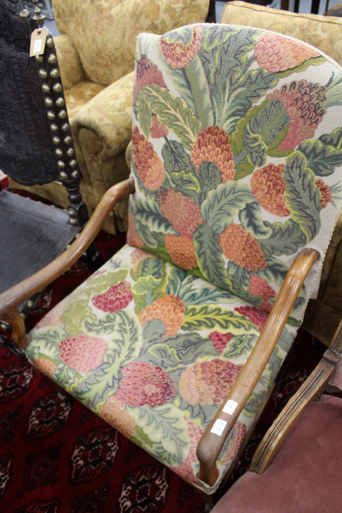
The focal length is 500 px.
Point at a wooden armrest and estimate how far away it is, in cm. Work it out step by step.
Pixel: (254, 366)
Edge pixels: (199, 476), (309, 251)
Size in pixels = sqrt((309 - 199)^2 + (476 - 251)^2) = 250 px
Real size ≈ 49.3 cm
Depth = focal length * real size / size in pixels = 500 * 49.3 / 250 = 98.6 cm
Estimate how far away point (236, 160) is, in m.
1.067
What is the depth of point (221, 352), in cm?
114.6
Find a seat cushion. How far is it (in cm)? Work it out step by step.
Pixel: (155, 355)
Edge pixels: (57, 306), (260, 407)
Size in pixels = sqrt((260 - 57)^2 + (407 - 306)^2) = 227 px
Real size ≈ 53.4 cm
Depth = focal length * real size / size in pixels = 500 * 53.4 / 227 = 117.6 cm
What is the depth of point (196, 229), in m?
1.210
